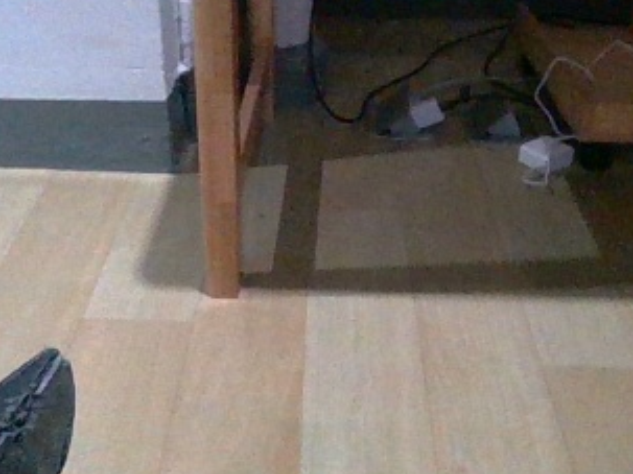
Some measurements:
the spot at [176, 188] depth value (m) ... 1.16
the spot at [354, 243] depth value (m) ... 1.06
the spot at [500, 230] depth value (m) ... 1.09
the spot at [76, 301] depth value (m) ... 0.95
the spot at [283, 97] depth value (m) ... 1.34
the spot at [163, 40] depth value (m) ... 1.15
